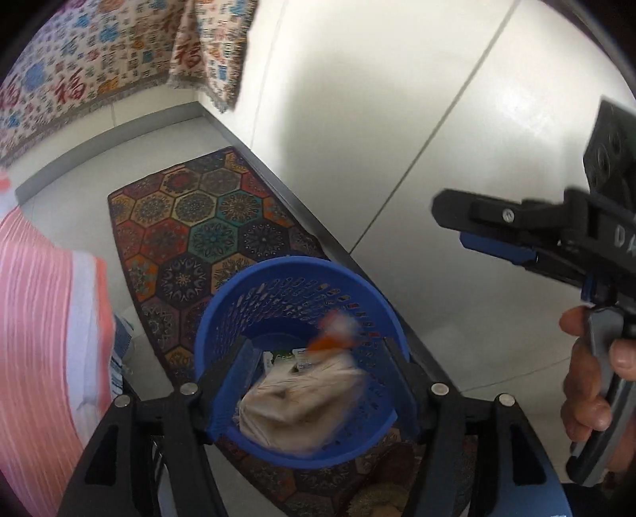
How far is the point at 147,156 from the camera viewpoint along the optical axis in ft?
2.058

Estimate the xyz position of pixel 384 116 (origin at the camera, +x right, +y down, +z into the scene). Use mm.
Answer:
(115, -239, 314)

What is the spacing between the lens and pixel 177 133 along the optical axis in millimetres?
717

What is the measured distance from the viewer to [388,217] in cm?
41.2

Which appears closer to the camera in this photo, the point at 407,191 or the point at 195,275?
the point at 407,191

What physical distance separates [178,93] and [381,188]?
2.796 ft

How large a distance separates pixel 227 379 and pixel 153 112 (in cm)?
101.8

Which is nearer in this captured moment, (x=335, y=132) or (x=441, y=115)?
(x=441, y=115)

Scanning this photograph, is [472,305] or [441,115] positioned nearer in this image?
[441,115]

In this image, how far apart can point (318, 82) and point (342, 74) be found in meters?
0.069

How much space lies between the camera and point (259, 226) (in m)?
0.627

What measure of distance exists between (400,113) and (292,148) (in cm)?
30.0

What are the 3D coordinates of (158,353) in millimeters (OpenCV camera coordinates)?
(-317, 174, 406)

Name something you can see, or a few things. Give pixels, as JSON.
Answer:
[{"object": "green-and-white carton", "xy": [284, 358]}, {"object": "pale crumpled bag", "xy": [301, 402]}]

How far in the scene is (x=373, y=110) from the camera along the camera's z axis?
0.323m

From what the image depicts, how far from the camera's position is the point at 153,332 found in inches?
16.58

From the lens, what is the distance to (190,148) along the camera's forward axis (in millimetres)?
697

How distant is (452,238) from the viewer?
1.058 ft
